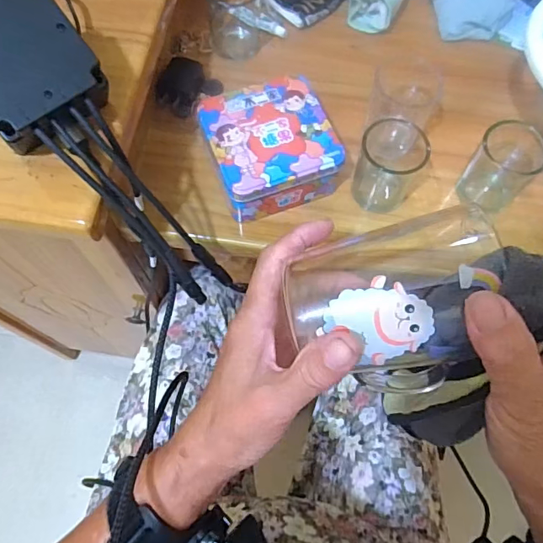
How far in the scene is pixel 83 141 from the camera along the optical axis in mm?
320

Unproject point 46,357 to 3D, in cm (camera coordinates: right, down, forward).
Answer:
(-50.4, 19.2, 110.6)

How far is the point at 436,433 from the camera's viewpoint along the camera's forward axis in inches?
11.18

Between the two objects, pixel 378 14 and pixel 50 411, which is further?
pixel 50 411

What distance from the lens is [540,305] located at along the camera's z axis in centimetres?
21.6

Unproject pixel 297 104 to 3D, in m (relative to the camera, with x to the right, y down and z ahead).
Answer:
(0.022, -0.142, 0.407)

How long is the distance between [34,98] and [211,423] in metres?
0.22

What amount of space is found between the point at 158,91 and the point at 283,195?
0.17 metres

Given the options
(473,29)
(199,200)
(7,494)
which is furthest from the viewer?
(7,494)

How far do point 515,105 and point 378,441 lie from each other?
0.36m

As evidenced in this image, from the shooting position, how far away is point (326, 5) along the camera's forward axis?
51.3cm

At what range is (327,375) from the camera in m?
0.24

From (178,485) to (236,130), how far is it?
0.26m

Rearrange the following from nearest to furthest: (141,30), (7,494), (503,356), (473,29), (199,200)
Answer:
1. (503,356)
2. (141,30)
3. (199,200)
4. (473,29)
5. (7,494)

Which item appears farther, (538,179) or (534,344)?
(538,179)

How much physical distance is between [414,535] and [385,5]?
1.708ft

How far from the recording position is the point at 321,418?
557mm

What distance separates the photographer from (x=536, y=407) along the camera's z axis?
0.22 metres

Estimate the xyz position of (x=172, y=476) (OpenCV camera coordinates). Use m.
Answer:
(-0.055, 0.114, 0.275)

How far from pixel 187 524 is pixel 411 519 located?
28.7cm

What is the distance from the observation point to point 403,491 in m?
0.49

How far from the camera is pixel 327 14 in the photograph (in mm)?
509

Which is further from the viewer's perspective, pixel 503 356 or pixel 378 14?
pixel 378 14
